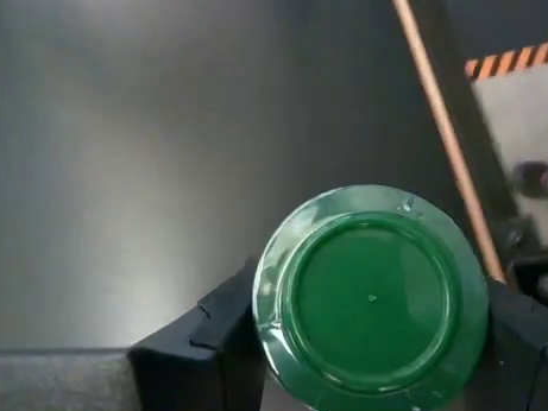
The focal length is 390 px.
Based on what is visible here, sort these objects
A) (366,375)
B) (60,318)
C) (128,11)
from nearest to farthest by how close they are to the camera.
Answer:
(366,375) < (60,318) < (128,11)

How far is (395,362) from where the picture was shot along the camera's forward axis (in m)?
0.065

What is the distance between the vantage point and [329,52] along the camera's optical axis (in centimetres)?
18.0

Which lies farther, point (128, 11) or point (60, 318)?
point (128, 11)

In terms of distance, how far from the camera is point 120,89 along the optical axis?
17.7 centimetres

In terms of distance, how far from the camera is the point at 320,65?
0.179 m

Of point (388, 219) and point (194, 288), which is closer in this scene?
point (388, 219)

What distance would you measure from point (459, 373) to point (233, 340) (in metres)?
0.039

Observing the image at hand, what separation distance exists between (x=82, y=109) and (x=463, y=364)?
175 millimetres

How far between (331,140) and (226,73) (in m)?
0.057

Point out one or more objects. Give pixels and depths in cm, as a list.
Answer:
- jar [371, 302]: 6.6 cm

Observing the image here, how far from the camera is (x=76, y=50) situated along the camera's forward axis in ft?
0.592

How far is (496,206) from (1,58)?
22.8 centimetres

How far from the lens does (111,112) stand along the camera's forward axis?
0.175 m

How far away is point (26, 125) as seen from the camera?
174mm

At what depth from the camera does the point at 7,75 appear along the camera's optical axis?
0.178 m

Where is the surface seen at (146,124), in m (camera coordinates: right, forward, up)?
(-0.055, 0.174, 0.035)

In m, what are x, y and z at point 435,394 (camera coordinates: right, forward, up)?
(0.028, 0.064, -0.033)
